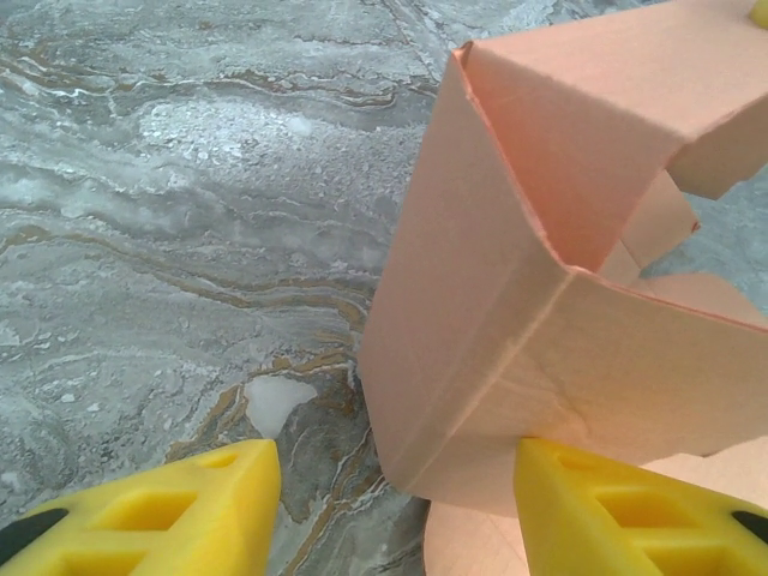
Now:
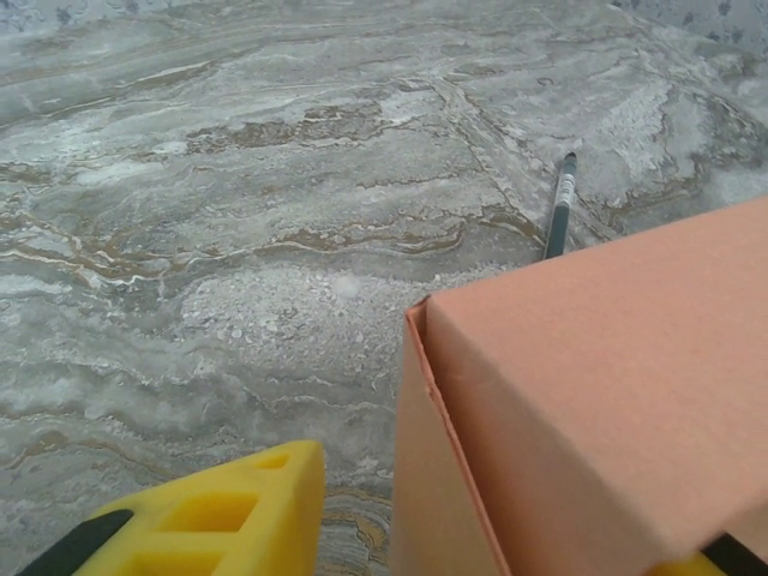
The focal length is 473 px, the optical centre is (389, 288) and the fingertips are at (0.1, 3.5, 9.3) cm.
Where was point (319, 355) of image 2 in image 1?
[285, 181]
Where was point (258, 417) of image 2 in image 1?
[238, 225]
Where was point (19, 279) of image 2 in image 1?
out of view
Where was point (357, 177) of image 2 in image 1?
[293, 28]
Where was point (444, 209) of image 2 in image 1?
[378, 72]
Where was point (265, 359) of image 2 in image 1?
[236, 179]
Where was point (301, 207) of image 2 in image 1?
[243, 48]
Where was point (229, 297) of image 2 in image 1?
[188, 122]
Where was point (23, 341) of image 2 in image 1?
out of view
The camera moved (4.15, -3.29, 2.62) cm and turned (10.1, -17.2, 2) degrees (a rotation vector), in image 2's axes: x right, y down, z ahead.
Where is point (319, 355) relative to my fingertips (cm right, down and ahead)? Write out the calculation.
Match in image 1: (285, 181)
Lens distortion: small
Corrected for the turn = (285, 181) rotated by (-10.1, 17.2, -2) degrees = (428, 269)
Parallax in x = 428 - 319 = 109 px
Pixels from centre = 428 - 389 = 39 px
Depth = (focal length · move right - pixels from centre · move ahead) / parallax = (473 · 4.15 - 39 · 2.62) / 109 = (1962.95 - 102.18) / 109 = 1860.77 / 109 = 17.1 cm
Right of the camera = (x - centre x) · depth / focal length = (319 - 389) · 17.1 / 473 = -2.5 cm
Down from the camera = (y - centre y) · depth / focal length = (355 - 288) · 17.1 / 473 = 2.4 cm
From the fingertips = (right, down, depth) - fingertips = (-2.5, 2.4, 17.1) - (0.1, 3.5, 9.3) = (-2.6, -1.1, 7.8) cm
Between the fingers? no
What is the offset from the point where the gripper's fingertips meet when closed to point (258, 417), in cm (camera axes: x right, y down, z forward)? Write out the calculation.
Match in image 1: (238, 225)
Lens distortion: small
Corrected for the turn = (238, 225) rotated by (-10.1, 17.2, -2) degrees = (385, 313)
Parallax in x = 385 - 258 = 127 px
Pixels from centre = 385 - 389 = -4 px
Depth = (focal length · move right - pixels from centre · move ahead) / parallax = (473 · 4.15 - (-4) · 2.62) / 127 = (1962.95 - (-10.48)) / 127 = 1973.43 / 127 = 15.5 cm
Right of the camera = (x - centre x) · depth / focal length = (258 - 389) · 15.5 / 473 = -4.3 cm
Down from the camera = (y - centre y) · depth / focal length = (417 - 288) · 15.5 / 473 = 4.2 cm
From the fingertips = (right, down, depth) - fingertips = (-4.3, 4.2, 15.5) - (0.1, 3.5, 9.3) = (-4.4, 0.7, 6.2) cm
Between the fingers? no
